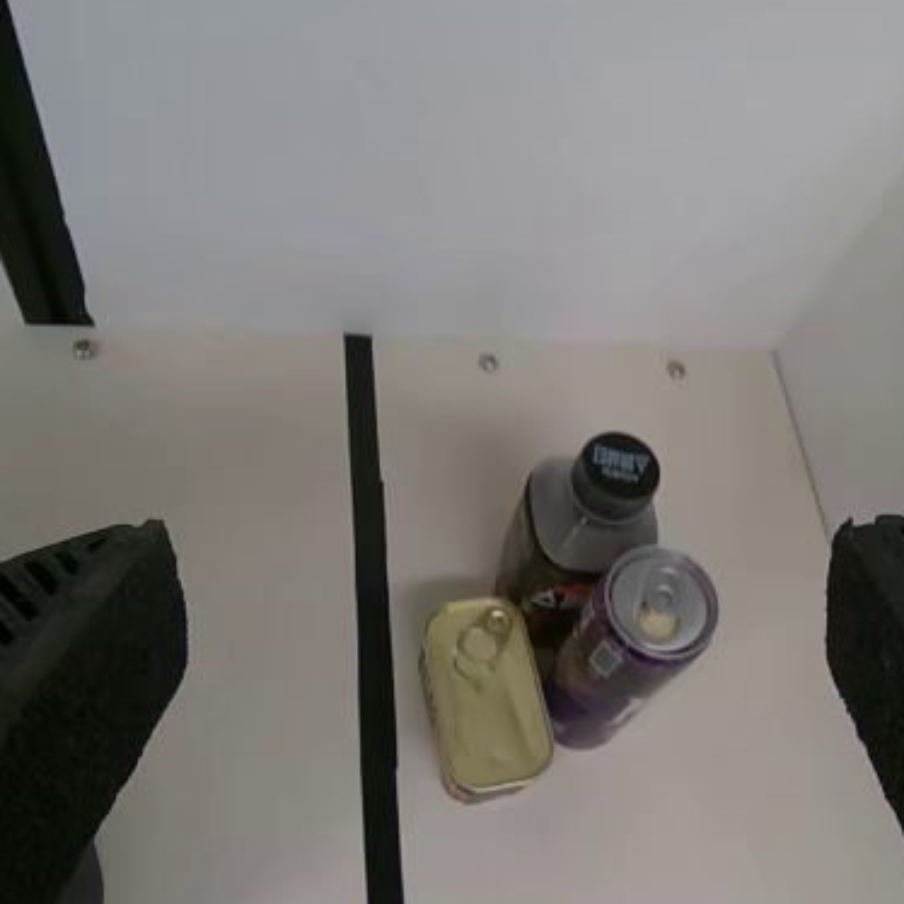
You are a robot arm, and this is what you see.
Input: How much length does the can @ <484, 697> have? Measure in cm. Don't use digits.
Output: Ten centimetres
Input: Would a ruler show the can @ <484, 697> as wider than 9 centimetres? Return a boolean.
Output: False
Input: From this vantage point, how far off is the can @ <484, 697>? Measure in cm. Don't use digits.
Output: Fifty centimetres
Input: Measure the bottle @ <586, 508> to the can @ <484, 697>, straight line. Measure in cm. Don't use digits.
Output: Twelve centimetres
